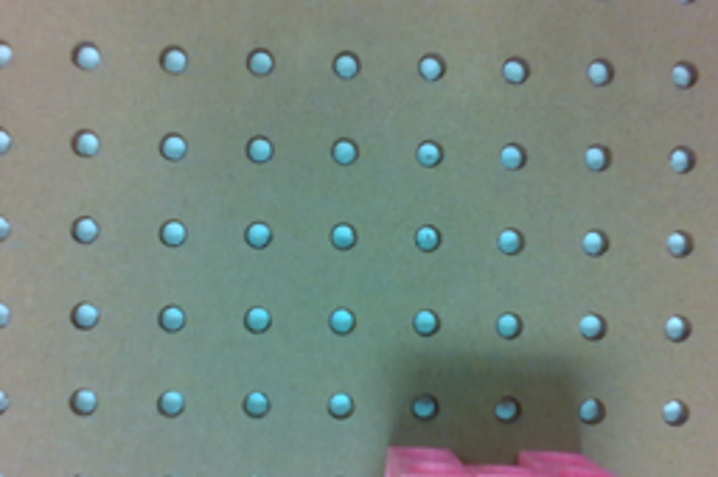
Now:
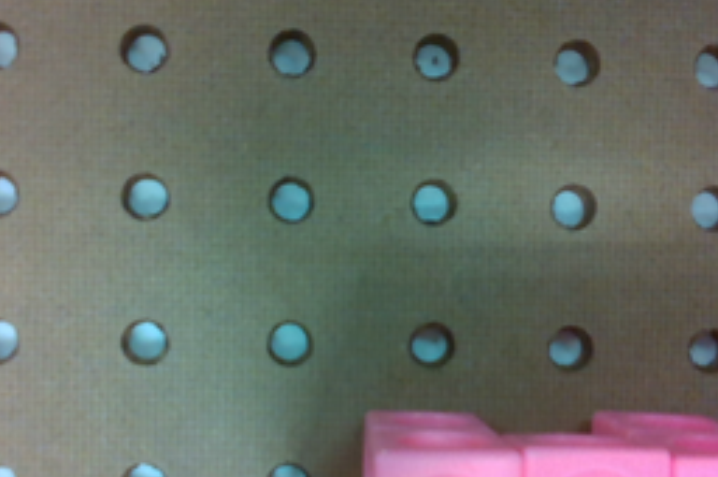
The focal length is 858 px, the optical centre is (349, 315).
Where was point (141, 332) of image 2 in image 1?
[253, 397]
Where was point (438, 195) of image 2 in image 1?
[430, 316]
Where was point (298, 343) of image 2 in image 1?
[346, 405]
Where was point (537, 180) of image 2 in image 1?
[488, 310]
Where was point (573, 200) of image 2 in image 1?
[510, 320]
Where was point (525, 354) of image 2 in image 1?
[481, 413]
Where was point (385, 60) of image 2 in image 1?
[398, 240]
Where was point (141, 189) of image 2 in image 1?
[255, 313]
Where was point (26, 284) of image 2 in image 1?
[188, 371]
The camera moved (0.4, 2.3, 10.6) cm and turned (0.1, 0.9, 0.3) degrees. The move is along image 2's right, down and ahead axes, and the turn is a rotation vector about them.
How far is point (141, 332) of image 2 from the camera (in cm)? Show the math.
In image 1: (253, 397)
Lens distortion: small
Corrected for the turn = (253, 397) rotated by (-0.1, -0.9, -0.3) degrees = (240, 399)
Parallax in x = 240 - 141 = 99 px
Pixels from centre = 240 - 349 = -109 px
Depth = (focal length * move right - pixels from centre * move ahead) / parallax = (858 * 0.4 - (-109) * 10.6) / 99 = (343.2 - (-1155.4)) / 99 = 1498.6 / 99 = 15.1 cm
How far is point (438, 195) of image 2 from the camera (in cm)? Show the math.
In image 1: (430, 316)
Lens distortion: small
Corrected for the turn = (430, 316) rotated by (-0.1, -0.9, -0.3) degrees = (416, 317)
Parallax in y = 317 - 195 = 122 px
Pixels from centre = 317 - 315 = 2 px
Depth = (focal length * move down - pixels from centre * move ahead) / parallax = (858 * 2.3 - 2 * 10.6) / 122 = (1973.4 - 21.2) / 122 = 1952.2 / 122 = 16.0 cm
